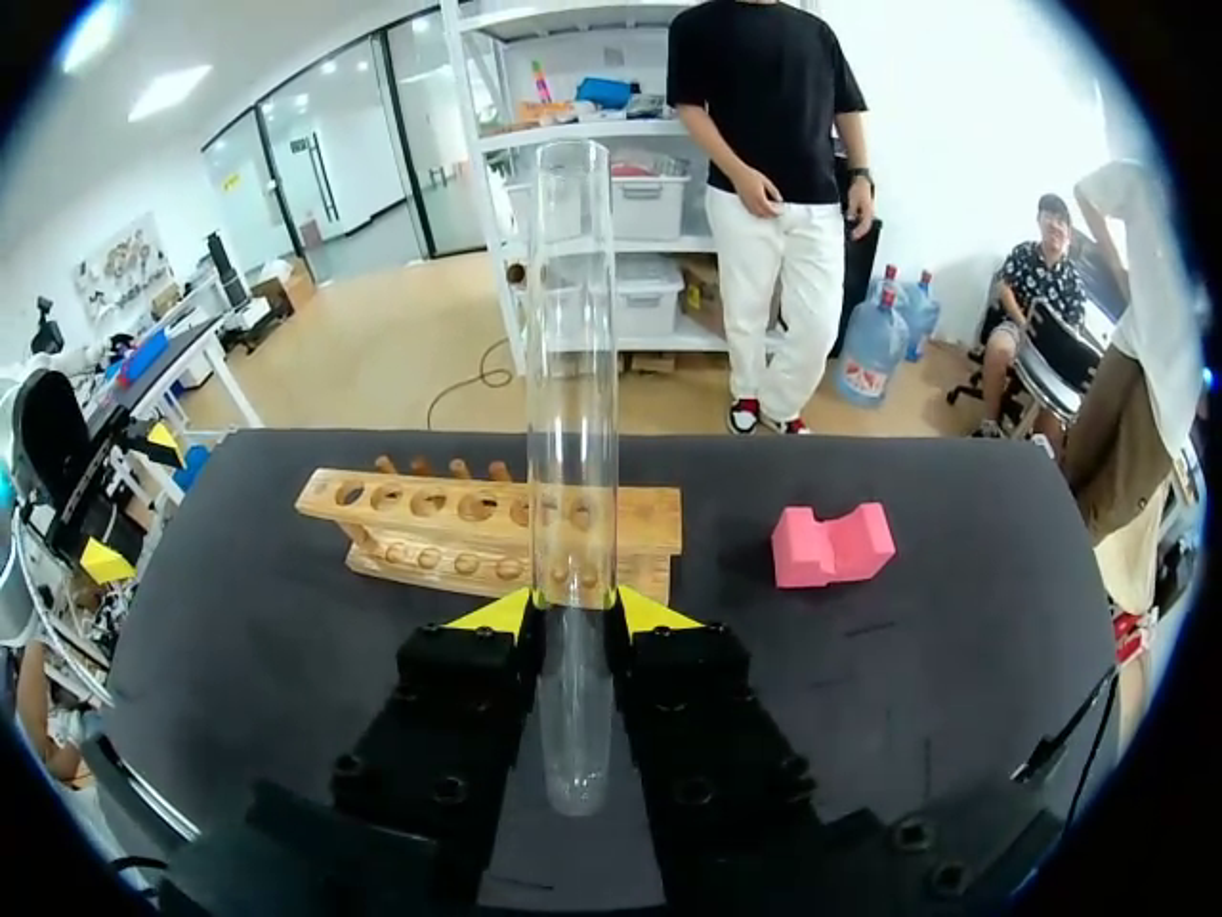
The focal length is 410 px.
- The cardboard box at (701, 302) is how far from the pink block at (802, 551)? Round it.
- 57 inches
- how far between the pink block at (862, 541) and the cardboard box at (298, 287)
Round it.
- 163 inches
